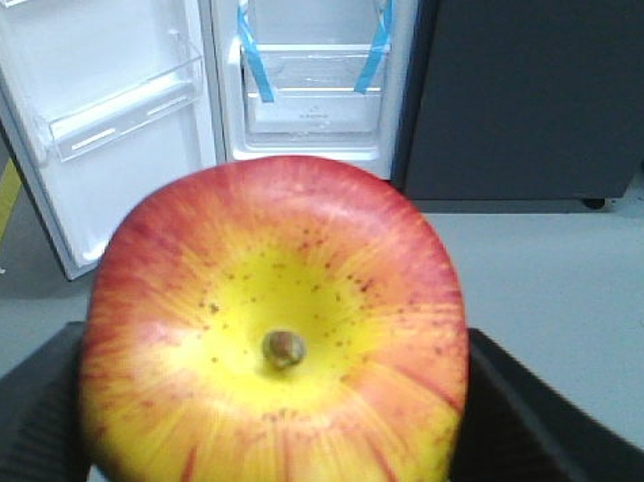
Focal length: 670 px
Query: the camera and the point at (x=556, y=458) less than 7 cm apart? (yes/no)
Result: No.
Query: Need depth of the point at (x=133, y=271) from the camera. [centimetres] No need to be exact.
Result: 11
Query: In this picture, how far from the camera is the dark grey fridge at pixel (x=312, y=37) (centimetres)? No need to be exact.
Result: 141
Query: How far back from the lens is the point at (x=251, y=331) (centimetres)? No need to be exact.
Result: 11
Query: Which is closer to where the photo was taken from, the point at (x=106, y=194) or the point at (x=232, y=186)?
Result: point at (x=232, y=186)
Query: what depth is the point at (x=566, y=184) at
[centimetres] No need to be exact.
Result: 145
